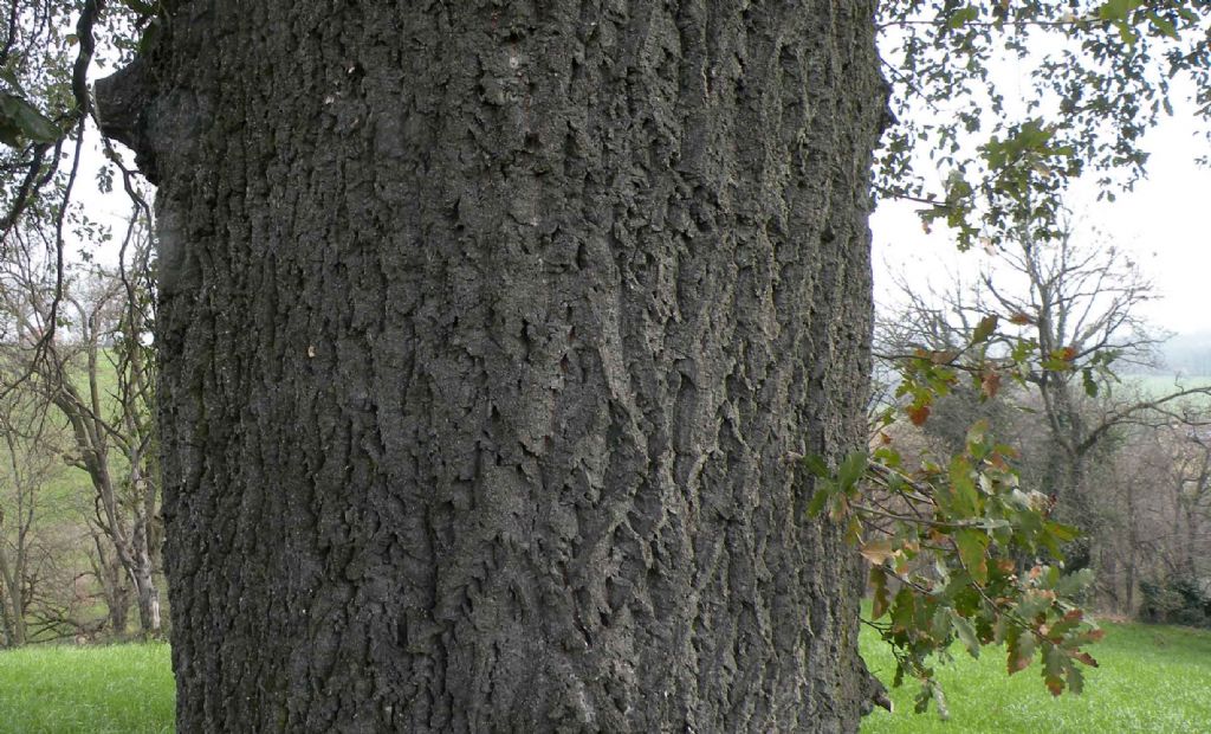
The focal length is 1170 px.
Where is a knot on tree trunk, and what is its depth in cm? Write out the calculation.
Location: (129, 113)
Opposite edges: (117, 70), (151, 182)
Apparent size = sqrt((151 - 117)^2 + (182 - 70)^2) = 117 px
Real size: about 18.0 cm
Distance = focal length * real size / apparent size = 1170 * 18.0 / 117 = 180.0 cm
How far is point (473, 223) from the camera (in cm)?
148.1
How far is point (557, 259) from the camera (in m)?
1.481
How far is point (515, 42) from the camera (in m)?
1.497
